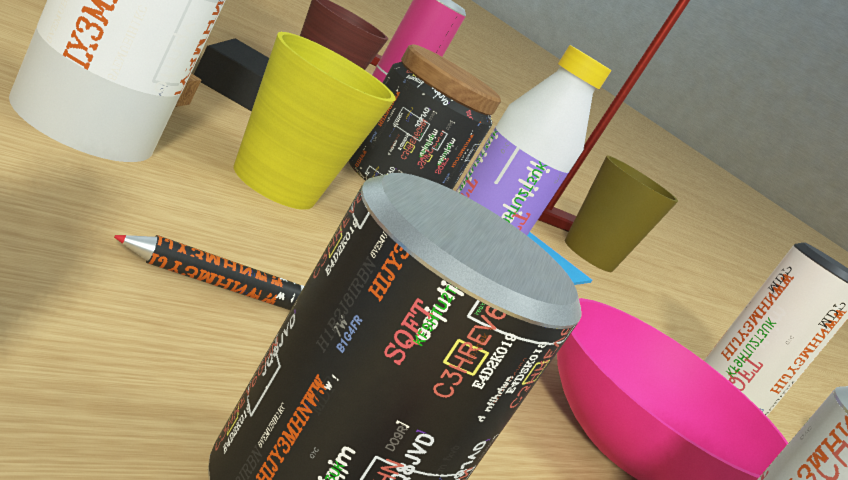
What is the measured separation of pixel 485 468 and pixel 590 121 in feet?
6.112

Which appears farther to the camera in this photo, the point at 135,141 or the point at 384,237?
the point at 135,141

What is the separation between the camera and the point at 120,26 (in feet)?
1.277

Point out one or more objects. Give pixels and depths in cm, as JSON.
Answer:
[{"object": "marker", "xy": [213, 269], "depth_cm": 35.8}, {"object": "can", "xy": [784, 326], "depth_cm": 52.2}]

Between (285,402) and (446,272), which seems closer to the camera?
(446,272)

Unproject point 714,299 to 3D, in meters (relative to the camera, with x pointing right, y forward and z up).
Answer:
(0.334, 0.950, -0.068)

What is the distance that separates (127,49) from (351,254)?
232mm

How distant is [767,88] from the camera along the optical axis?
11.723 ft

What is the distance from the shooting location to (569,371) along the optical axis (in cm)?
41.8

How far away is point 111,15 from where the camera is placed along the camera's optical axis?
0.387 m

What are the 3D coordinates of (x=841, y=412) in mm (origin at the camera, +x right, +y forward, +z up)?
(132, 261, -54)

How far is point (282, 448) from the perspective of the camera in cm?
23.1

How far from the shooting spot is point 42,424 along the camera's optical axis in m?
0.242

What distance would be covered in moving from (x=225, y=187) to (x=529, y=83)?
1.758m

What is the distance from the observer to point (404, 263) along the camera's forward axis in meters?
0.210

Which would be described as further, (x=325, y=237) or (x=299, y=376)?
(x=325, y=237)

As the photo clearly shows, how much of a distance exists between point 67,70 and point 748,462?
0.409 metres

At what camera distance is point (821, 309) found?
51.4 cm
